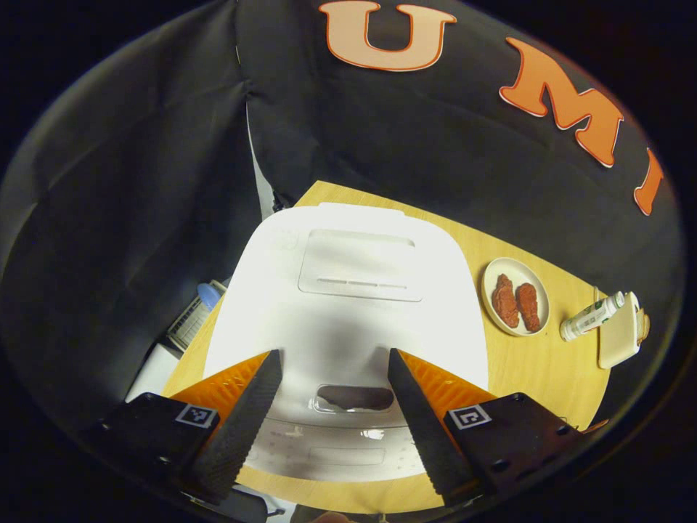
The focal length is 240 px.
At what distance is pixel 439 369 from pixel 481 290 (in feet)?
1.201

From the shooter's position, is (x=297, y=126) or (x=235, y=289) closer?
(x=235, y=289)

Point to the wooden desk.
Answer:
[537,363]

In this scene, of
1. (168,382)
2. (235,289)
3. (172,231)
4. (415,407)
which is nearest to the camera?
(415,407)

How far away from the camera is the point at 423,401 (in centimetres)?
8.7

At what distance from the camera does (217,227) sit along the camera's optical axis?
74.7 cm

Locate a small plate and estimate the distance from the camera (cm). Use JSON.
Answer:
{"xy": [515, 296], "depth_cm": 39.3}

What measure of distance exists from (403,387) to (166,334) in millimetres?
1043

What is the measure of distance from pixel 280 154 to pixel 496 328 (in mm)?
839

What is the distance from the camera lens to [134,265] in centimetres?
43.6

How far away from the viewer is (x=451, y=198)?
1.886 ft

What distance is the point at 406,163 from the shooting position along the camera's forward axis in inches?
22.23

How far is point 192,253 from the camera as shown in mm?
678

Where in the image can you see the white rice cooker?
(348, 306)

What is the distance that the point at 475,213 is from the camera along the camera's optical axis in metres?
0.566

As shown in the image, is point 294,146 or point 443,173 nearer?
point 443,173

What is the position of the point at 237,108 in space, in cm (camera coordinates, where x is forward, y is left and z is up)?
(51.2, 33.3, 54.6)

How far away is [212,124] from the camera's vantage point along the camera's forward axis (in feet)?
1.540

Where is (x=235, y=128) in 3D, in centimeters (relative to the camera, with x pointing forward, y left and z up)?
(56.3, 35.0, 48.4)

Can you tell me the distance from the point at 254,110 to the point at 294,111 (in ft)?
0.468

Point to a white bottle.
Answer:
(590, 317)
